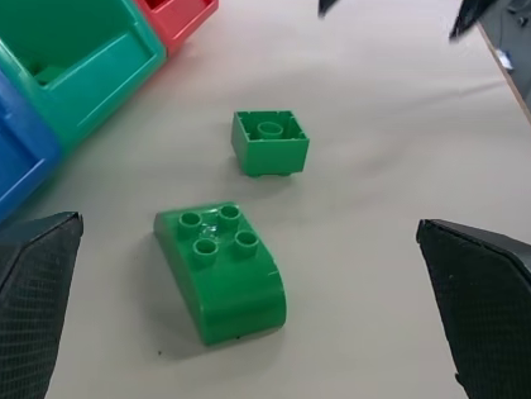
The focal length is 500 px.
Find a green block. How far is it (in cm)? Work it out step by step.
Position in the image: (223, 267)
Endpoints: (178, 288), (266, 249)
Apparent size = √((266 − 178)² + (288 − 249)²) = 96 px
Actual size ≈ 3.2 cm
Depth = focal length × actual size ÷ apparent size = 500 × 3.2 ÷ 96 = 16.7 cm
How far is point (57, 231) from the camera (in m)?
0.089
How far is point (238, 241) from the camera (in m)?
0.165
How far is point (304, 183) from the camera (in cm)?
23.5
